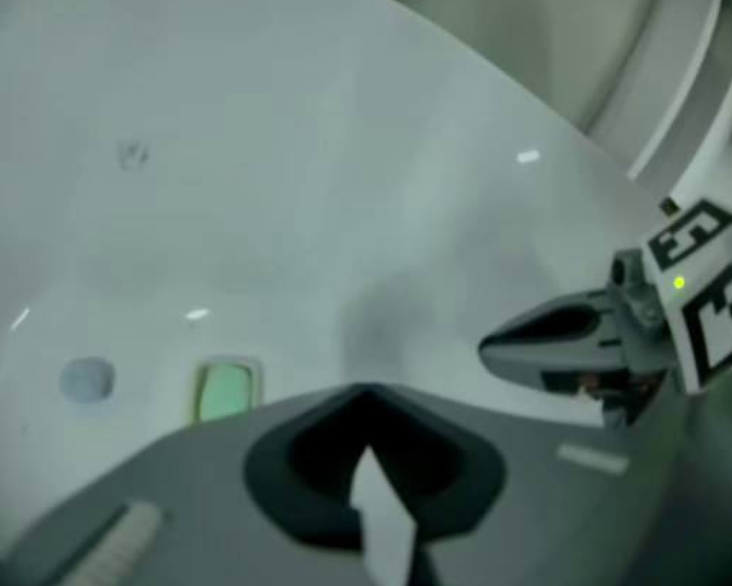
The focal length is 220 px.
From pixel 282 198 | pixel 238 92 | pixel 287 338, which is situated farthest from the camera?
pixel 287 338

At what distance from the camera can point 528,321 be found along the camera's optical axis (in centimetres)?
13.1

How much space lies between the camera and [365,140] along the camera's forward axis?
20.8cm

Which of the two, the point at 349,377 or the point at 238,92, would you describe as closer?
the point at 238,92

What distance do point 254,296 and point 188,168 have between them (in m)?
0.198

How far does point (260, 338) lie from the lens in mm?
296

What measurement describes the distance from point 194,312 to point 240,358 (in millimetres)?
96

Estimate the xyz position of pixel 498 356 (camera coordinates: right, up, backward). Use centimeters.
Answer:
(9.4, -4.6, -13.8)

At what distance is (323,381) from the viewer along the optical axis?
0.302 metres

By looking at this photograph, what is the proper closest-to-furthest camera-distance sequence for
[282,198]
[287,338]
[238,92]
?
[238,92]
[282,198]
[287,338]

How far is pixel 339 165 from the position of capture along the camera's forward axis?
0.738 feet

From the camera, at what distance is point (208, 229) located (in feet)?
0.751

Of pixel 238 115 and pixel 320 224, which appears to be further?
pixel 320 224

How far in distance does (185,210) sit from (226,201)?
0.174ft

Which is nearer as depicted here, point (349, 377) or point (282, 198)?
point (282, 198)

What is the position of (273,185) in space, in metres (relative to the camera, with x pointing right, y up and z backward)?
(-0.108, 0.123, -0.222)

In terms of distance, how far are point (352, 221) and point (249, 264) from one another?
0.519 feet

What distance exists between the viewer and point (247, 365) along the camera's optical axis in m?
0.271

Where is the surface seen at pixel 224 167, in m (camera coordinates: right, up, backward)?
(-0.159, 0.139, -0.193)

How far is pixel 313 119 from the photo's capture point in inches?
7.29

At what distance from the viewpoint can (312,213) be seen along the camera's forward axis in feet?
0.854

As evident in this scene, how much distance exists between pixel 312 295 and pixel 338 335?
0.077 m

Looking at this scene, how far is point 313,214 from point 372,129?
0.410ft
